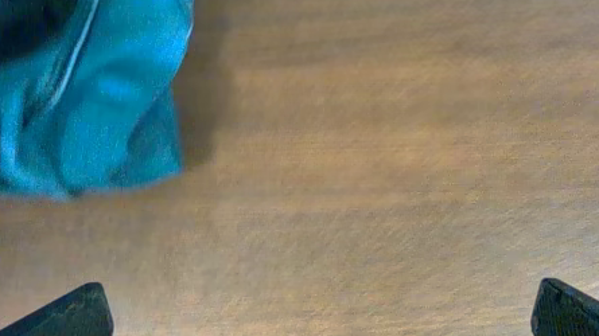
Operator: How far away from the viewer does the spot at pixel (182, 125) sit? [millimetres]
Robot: 287 mm
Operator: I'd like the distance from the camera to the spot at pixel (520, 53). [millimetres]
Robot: 280 mm
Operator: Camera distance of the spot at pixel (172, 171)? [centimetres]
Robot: 25.8 cm
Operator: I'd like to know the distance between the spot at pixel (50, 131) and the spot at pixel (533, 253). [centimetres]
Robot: 27.1 cm
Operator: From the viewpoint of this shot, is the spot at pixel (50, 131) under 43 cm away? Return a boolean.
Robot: true
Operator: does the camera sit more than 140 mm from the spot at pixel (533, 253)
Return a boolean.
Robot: true
